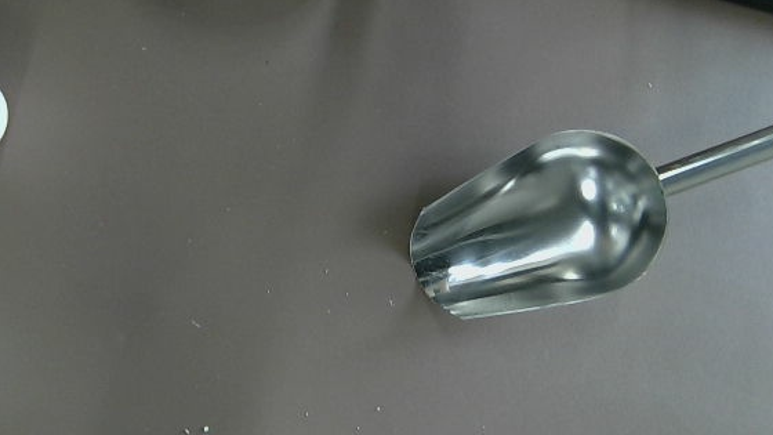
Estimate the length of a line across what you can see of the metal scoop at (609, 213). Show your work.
Actual size ≈ 9.2 cm
Endpoints: (581, 130), (632, 281)
Size in the image = √((632 − 581)² + (281 − 130)²) = 159 px
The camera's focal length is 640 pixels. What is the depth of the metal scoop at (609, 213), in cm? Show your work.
Distance = focal length × actual size / size in the image = 640 × 9.2 / 159 = 37.0 cm
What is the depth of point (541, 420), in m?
0.391
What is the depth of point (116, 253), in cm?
38.7
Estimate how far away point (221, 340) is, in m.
0.384
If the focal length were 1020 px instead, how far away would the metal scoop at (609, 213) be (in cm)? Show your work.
Distance = focal length × actual size / size in the image = 1020 × 9.2 / 159 = 59.0 cm
